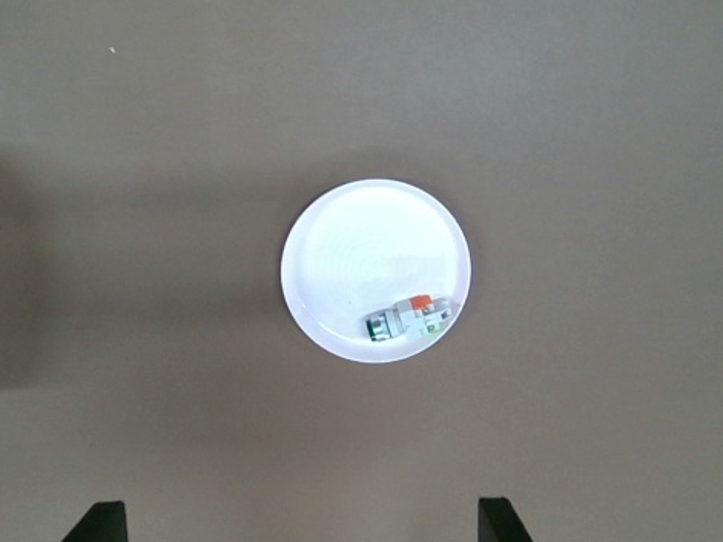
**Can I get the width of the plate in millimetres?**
186 mm

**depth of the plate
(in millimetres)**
590 mm

